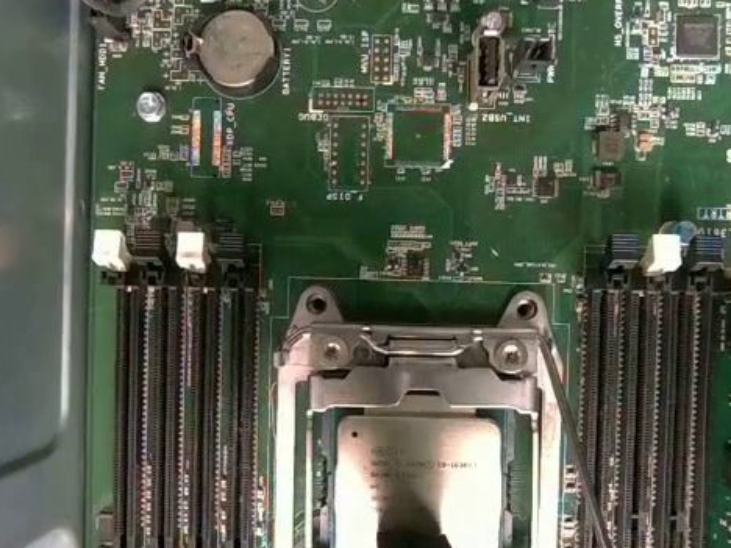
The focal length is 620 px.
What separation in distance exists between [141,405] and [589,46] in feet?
0.503

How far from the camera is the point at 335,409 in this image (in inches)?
6.34

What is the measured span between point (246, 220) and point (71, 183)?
46mm

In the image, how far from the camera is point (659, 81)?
16.6 centimetres

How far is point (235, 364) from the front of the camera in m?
0.163

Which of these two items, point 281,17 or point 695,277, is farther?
point 281,17

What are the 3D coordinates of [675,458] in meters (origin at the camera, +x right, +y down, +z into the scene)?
(0.082, 0.048, 0.157)

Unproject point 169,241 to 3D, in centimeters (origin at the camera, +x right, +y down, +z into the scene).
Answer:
(-5.3, -0.9, 16.7)

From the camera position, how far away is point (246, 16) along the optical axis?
0.165 m

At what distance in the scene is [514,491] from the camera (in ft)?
0.522

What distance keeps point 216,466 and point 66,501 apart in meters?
0.040

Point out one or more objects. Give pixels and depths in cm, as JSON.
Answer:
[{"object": "cpu cover", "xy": [414, 389], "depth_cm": 15.8}, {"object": "green board", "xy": [392, 138], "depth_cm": 16.8}]

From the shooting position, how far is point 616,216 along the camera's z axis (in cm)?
16.4

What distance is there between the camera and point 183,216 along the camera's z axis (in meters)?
0.169

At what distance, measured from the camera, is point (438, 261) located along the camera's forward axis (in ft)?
0.542

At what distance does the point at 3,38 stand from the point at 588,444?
6.65 inches
